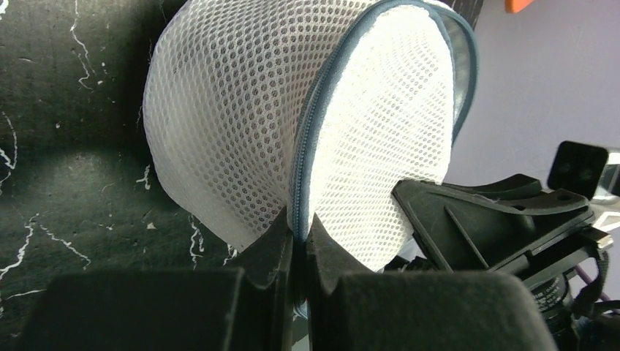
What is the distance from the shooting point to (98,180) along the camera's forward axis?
0.175 metres

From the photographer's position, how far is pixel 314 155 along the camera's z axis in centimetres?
11.0

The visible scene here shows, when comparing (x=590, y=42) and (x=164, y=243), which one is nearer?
(x=164, y=243)

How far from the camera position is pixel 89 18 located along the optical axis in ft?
0.490

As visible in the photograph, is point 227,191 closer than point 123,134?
Yes

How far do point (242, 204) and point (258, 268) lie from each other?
0.075m

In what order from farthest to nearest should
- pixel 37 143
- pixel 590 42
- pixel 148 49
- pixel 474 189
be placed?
pixel 590 42 → pixel 474 189 → pixel 148 49 → pixel 37 143

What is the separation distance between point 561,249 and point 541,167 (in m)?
0.492

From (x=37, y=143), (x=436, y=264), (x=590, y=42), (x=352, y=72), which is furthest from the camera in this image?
(x=590, y=42)

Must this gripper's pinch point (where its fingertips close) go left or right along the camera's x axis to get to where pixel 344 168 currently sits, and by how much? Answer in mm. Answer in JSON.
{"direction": "right", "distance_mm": 23}

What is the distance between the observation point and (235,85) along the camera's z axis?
13.9 cm

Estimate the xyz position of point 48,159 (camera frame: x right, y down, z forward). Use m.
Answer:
(-0.126, -0.010, 0.154)

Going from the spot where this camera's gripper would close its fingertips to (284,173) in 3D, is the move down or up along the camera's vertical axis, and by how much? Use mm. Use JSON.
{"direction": "up", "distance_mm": 20}

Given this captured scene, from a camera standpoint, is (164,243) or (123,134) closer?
(123,134)

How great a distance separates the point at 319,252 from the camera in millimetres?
92

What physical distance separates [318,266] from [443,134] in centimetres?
15.4

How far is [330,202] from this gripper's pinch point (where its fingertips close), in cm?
2.1

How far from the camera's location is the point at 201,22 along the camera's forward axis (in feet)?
0.488

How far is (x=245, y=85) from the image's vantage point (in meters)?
0.138

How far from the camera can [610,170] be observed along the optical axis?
22.0 cm

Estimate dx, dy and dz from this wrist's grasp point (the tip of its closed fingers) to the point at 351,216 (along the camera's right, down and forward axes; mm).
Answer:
(29, 3, 29)

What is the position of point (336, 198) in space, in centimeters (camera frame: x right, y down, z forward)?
(1.7, 1.0, 16.5)

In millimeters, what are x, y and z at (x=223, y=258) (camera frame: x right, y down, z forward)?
(-69, 68, 270)

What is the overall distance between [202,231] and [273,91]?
15.0cm

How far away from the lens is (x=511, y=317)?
31mm

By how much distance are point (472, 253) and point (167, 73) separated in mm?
207
